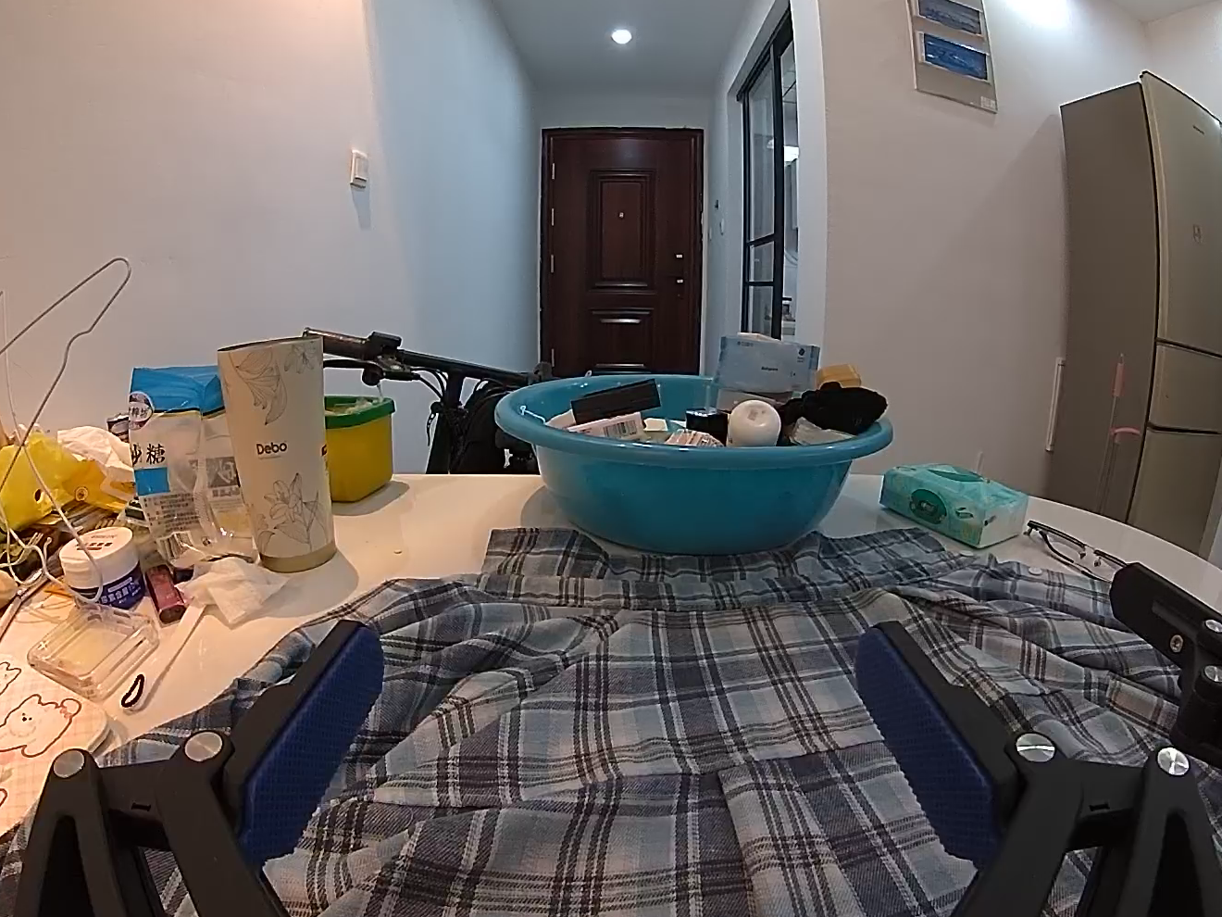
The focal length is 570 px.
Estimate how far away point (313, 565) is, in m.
0.37
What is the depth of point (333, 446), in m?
0.48
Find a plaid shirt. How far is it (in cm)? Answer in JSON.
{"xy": [618, 797], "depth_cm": 18.8}
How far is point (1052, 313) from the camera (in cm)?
147.3
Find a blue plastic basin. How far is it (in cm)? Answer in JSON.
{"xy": [644, 496], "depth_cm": 38.2}
